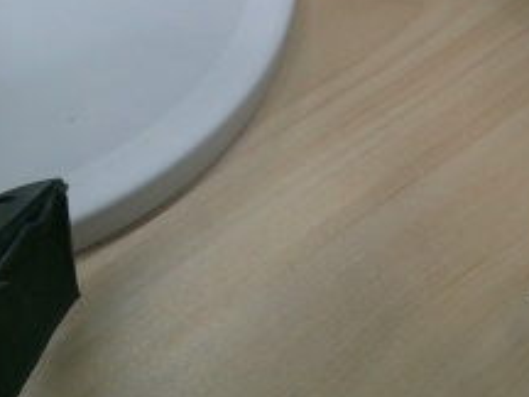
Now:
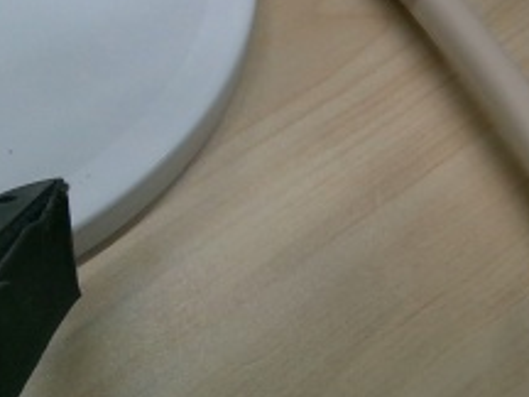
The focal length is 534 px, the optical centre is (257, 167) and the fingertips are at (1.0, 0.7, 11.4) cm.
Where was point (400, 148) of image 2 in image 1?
[440, 121]
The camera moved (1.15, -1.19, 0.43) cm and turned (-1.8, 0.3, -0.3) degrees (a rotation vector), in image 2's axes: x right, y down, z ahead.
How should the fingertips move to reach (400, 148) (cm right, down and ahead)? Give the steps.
Same point in image 1: (440, 121)
Lens distortion: small
Corrected for the turn = (440, 121) rotated by (1.8, -0.3, 0.3) degrees = (438, 105)
Shift in y = 105 - 148 = -43 px
Pixels from centre = 105 - 167 = -62 px
Depth = (focal length * move down - pixels from centre * move ahead) / shift = (534 * (-1.19) - (-62) * 0.43) / (-43) = (-635.46 - (-26.66)) / (-43) = -608.8 / (-43) = 14.2 cm
Right of the camera = (x - centre x) * depth / focal length = (400 - 257) * 14.2 / 534 = 3.8 cm
Down from the camera = (y - centre y) * depth / focal length = (148 - 167) * 14.2 / 534 = -0.5 cm
Offset = (right, down, depth) - fingertips = (3.8, -0.5, 14.2) - (1.0, 0.7, 11.4) = (2.8, -1.2, 2.8) cm
Between the fingers? no
